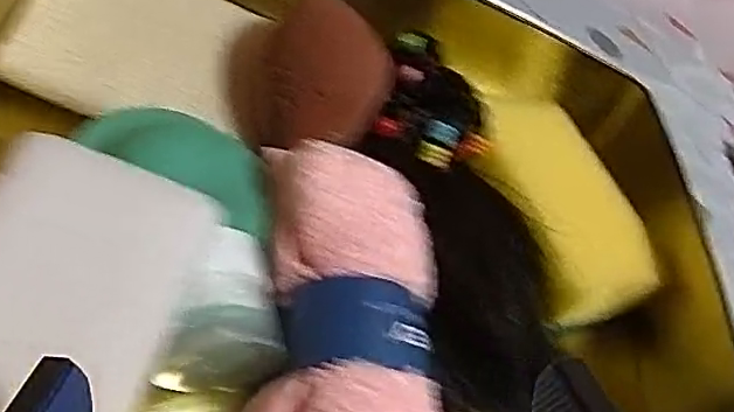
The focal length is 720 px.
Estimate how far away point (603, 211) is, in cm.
27.6
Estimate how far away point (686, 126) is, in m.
0.47
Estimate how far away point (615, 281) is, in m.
0.25
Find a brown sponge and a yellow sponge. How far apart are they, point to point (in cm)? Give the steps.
Brown sponge: pixel (329, 63), depth ~ 24.8 cm
Yellow sponge: pixel (602, 269), depth ~ 25.1 cm
Difference across the image ~ 12.6 cm
Depth difference = 25.1 - 24.8 = 0.3 cm
Straight-line distance = sqrt(difference across the image**2 + depth difference**2) = sqrt(12.6**2 + 0.3**2) = 12.6 cm
